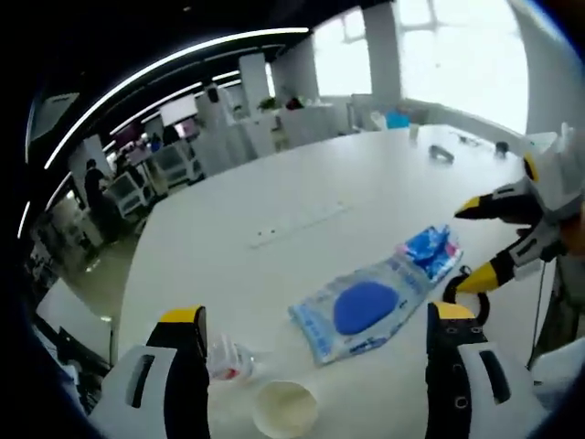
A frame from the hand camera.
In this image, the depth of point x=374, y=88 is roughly 90.9 inches.
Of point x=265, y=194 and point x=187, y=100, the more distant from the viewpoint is point x=187, y=100.
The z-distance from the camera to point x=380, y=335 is 9.4 inches.
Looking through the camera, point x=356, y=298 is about 11.4 inches away.
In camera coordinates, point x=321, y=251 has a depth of 15.6 inches.
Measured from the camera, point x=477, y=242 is 13.1 inches away.
